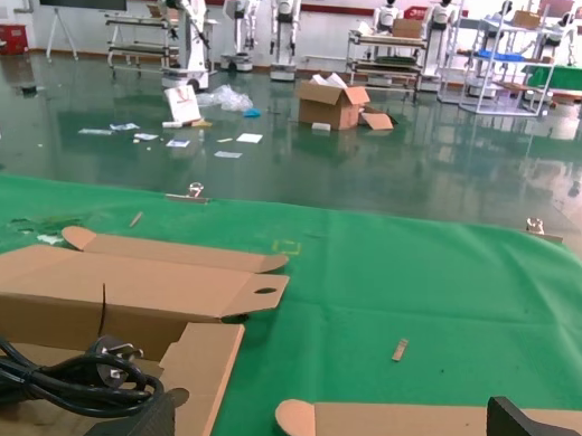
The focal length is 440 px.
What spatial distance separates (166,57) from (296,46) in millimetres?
1673

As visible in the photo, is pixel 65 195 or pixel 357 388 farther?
pixel 65 195

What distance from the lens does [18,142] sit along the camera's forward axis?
3.368 m

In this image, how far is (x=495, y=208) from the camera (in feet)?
9.176

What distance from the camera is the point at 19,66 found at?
570.3 cm

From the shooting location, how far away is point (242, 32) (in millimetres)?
5790

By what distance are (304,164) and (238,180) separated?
1.930 ft

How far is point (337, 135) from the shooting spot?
399.7 cm

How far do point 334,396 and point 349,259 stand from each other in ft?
0.819

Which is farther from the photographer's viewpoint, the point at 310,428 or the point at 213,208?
the point at 213,208

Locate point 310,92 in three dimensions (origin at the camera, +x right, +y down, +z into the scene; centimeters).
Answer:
(18.7, -118.7, 413.5)

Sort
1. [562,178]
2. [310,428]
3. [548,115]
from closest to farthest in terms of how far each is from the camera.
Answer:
[310,428]
[562,178]
[548,115]

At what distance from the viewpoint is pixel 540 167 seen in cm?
359.1

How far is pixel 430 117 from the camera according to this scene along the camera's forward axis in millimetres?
4781

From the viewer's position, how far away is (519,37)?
5017 mm

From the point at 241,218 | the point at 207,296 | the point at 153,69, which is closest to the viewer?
the point at 207,296

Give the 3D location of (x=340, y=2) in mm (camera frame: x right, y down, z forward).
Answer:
(632, -2727, 5507)

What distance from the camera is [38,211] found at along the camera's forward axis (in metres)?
0.682

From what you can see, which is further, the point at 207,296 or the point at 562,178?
the point at 562,178

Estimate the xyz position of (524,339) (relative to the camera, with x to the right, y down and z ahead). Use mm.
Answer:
(255, 133, 468)

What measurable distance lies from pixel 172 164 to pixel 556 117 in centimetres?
459.7

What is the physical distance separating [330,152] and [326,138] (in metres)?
0.374

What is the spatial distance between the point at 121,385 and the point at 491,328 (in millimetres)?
386
